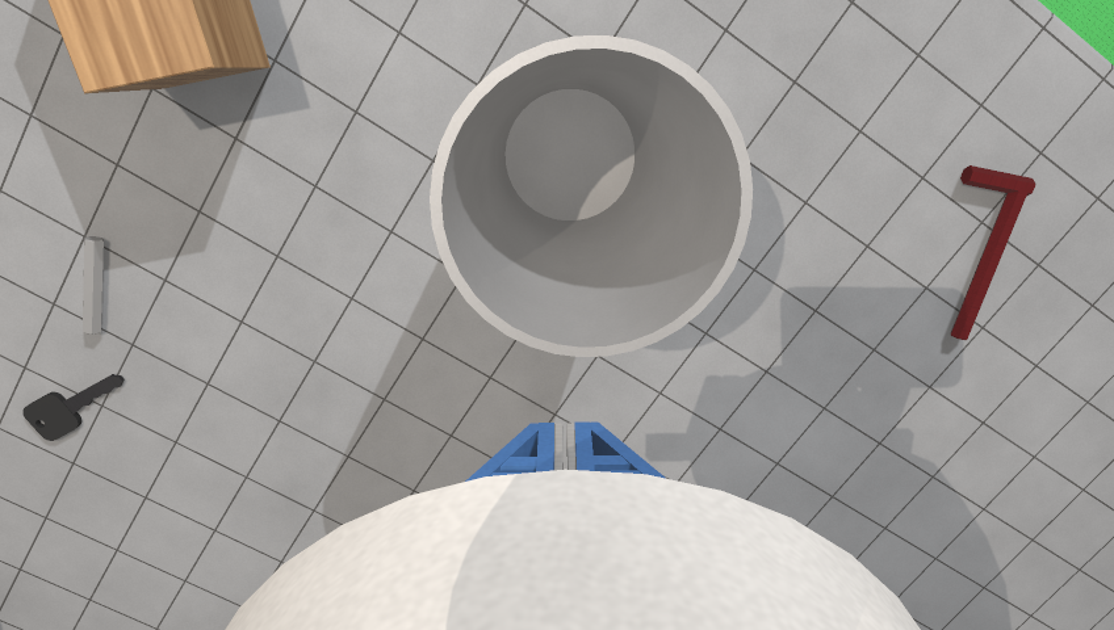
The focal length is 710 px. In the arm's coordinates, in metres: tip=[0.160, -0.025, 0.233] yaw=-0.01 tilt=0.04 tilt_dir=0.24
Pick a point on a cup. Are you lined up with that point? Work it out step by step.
Cup: pixel (591, 196)
Going straight down, the gripper lands at: (545, 225)
Error right in the picture ~ 0.020 m
Error up in the picture ~ 0.009 m
Picture right, in the arm's axes = (cos(yaw), sin(yaw)) = (cos(-0.01), sin(-0.01)) = (1.000, -0.010)
Picture up, in the arm's axes = (-sin(yaw), cos(yaw)) = (0.010, 1.000)
Move = error right * picture right + error up * picture up = 0.020 * (1.000, -0.010) + 0.009 * (0.010, 1.000) = (0.020, 0.009) m
Goal = tip + move = (0.160, -0.025) + (0.020, 0.009) = (0.180, -0.016) m
Length of the move = sqrt(0.020**2 + 0.009**2) = 0.022 m
Lined up (within 0.02 m)? 0.022 >= 0.02, so no
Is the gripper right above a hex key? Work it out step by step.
Hex key: pixel (996, 238)
Going straight down, the gripper lands at: (545, 225)
Error right in the picture ~ 0.193 m
Error up in the picture ~ -0.013 m
Picture right, in the arm's axes = (cos(yaw), sin(yaw)) = (cos(-0.01), sin(-0.01)) = (1.000, -0.010)
Picture up, in the arm's axes = (-sin(yaw), cos(yaw)) = (0.010, 1.000)
Move = error right * picture right + error up * picture up = 0.193 * (1.000, -0.010) + (-0.013) * (0.010, 1.000) = (0.193, -0.015) m
Goal = tip + move = (0.160, -0.025) + (0.193, -0.015) = (0.353, -0.040) m
Length of the move = sqrt(0.193**2 + (-0.015)**2) = 0.194 m
Lined up (within 0.02 m)? 0.194 >= 0.02, so no
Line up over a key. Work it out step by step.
Key: pixel (65, 410)
Going straight down, the gripper lands at: (545, 225)
Error right in the picture ~ -0.217 m
Error up in the picture ~ -0.080 m
Picture right, in the arm's axes = (cos(yaw), sin(yaw)) = (cos(-0.01), sin(-0.01)) = (1.000, -0.010)
Picture up, in the arm's axes = (-sin(yaw), cos(yaw)) = (0.010, 1.000)
Move = error right * picture right + error up * picture up = -0.217 * (1.000, -0.010) + (-0.080) * (0.010, 1.000) = (-0.218, -0.078) m
Goal = tip + move = (0.160, -0.025) + (-0.218, -0.078) = (-0.058, -0.103) m
Length of the move = sqrt((-0.218)**2 + (-0.078)**2) = 0.232 m
Lined up to begin with (within 0.02 m)? 0.232 >= 0.02, so no
